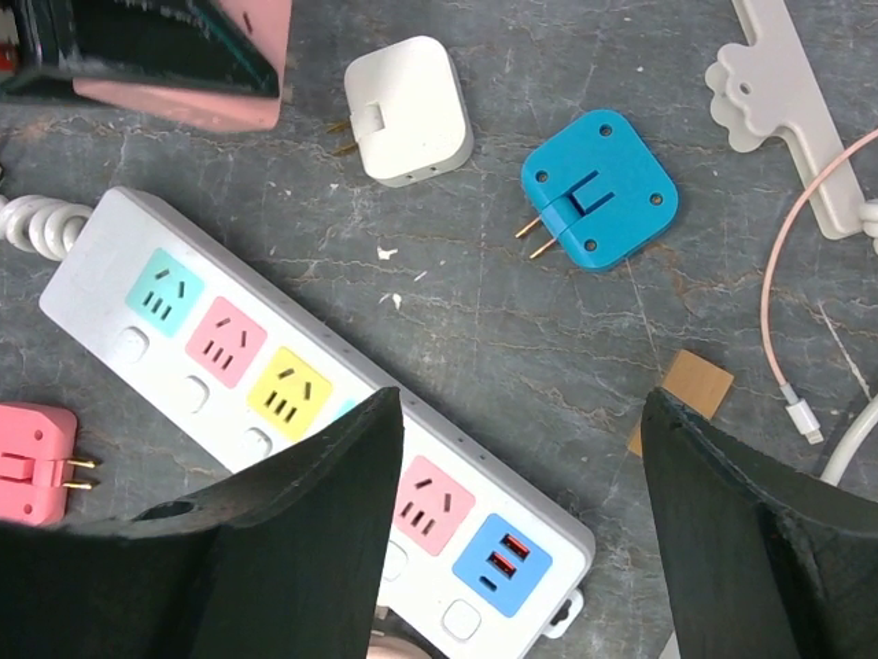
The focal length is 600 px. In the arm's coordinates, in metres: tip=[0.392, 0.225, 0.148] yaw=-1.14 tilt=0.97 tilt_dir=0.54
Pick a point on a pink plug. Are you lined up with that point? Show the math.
Pink plug: pixel (19, 466)
Going straight down, the gripper lands at: (569, 386)
Gap right in the picture ≈ -0.296 m
Gap up in the picture ≈ -0.042 m
Picture right, in the arm's axes = (cos(yaw), sin(yaw)) = (cos(-1.14), sin(-1.14)) = (0.418, -0.909)
Picture up, in the arm's axes = (-sin(yaw), cos(yaw)) = (0.909, 0.418)
Move = gap right × picture right + gap up × picture up = -0.296 × (0.418, -0.909) + (-0.042) × (0.909, 0.418) = (-0.162, 0.252) m
Goal = tip + move = (0.392, 0.225) + (-0.162, 0.252) = (0.230, 0.477) m
Distance to move = √((-0.162)² + 0.252²) = 0.300 m
Lined up (within 0.02 m)? 0.300 ≥ 0.02, so no
